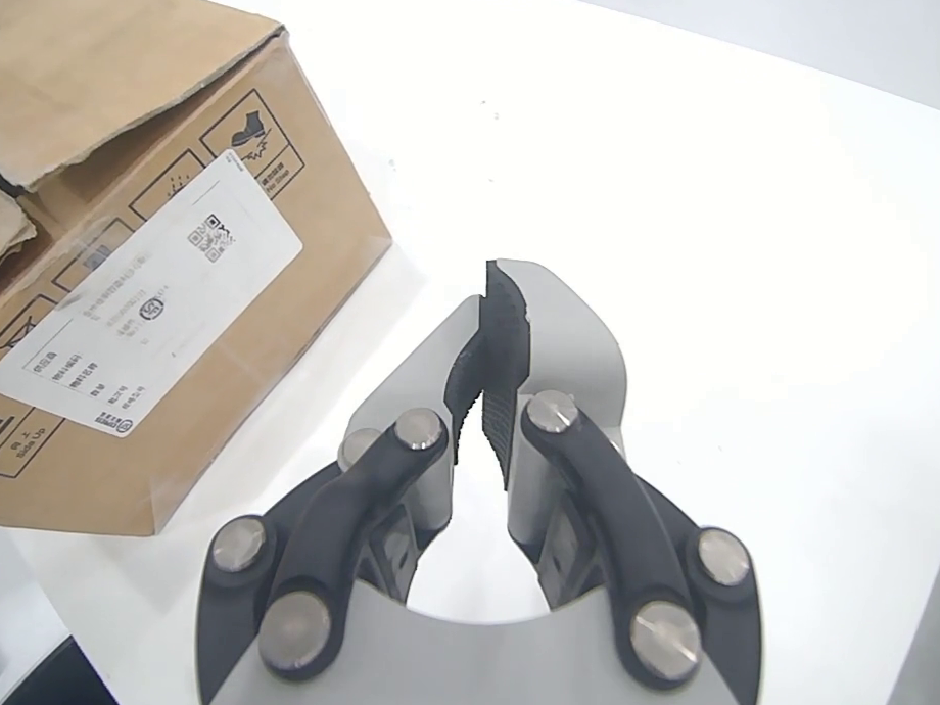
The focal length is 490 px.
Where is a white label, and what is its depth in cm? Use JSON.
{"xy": [135, 327], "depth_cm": 22.0}
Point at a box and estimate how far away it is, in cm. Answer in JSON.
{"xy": [144, 218], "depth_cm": 20.3}
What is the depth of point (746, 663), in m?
0.059
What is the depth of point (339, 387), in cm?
31.2
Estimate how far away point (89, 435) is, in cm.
22.2
